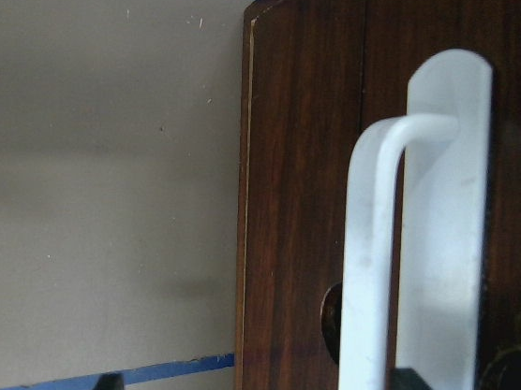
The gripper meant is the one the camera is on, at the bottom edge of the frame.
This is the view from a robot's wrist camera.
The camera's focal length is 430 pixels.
In the wrist view, the vertical jog that puts the tool tip in line with the handle at 442,129 is 8.8 centimetres up.
In the photo, the handle at 442,129 is found to the right of the gripper.
